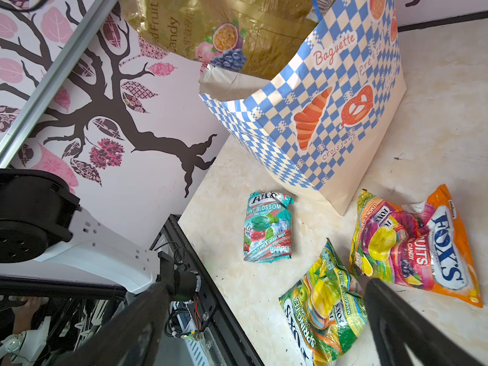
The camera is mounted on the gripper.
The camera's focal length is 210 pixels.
Query: Would a left-to-right scan of this photo reach the orange-pink packet at (x=414, y=250) before the teal packet at (x=267, y=226)?
[a] yes
[b] no
Result: b
Query: If the picture were mirrored top-to-bottom, would the teal packet at (x=267, y=226) then sit nearer the bottom edge than the green packet at (x=326, y=301)?
[a] yes
[b] no
Result: a
Query: Horizontally speaking, is the teal packet at (x=267, y=226) between the orange-pink packet at (x=414, y=250) and the right edge of the image?
[a] no
[b] yes
Result: a
Query: When handing tools across in bottom-to-top image order, which of the teal packet at (x=267, y=226) or the green packet at (x=326, y=301) passes over first?
[a] the teal packet
[b] the green packet
Result: b
Query: Suppose the camera faces due south. Is the large gold-brown snack packet at (x=234, y=34) on the west or east side of the green packet at (x=326, y=301)?
[a] east
[b] west
Result: a
Query: To move the view from the green packet at (x=326, y=301) over to the large gold-brown snack packet at (x=234, y=34), should the camera pan left or right?
[a] left
[b] right
Result: a
